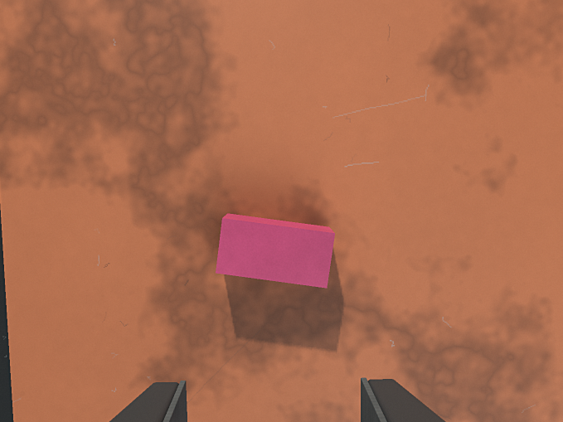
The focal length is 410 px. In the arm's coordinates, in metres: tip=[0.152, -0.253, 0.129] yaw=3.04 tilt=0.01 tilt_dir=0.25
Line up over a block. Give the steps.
Block: pixel (275, 250)
Where the gripper would land: (274, 274)
Error right in the image ≈ 0.001 m
Error up in the image ≈ 0.018 m
Image right, in the arm's axes = (cos(yaw), sin(yaw)) = (cos(3.04), sin(3.04)) = (-0.995, 0.101)
Image up, in the arm's axes = (-sin(yaw), cos(yaw)) = (-0.101, -0.995)
Move = error right * image right + error up * image up = 0.001 * (-0.995, 0.101) + 0.018 * (-0.101, -0.995) = (-0.003, -0.018) m
New position = tip + move = (0.152, -0.253) + (-0.003, -0.018) = (0.149, -0.271) m
Length of the move = sqrt((-0.003)^2 + (-0.018)^2) = 0.018 m
Lined up before the move (within 0.02 m)? 0.018 < 0.02, so yes
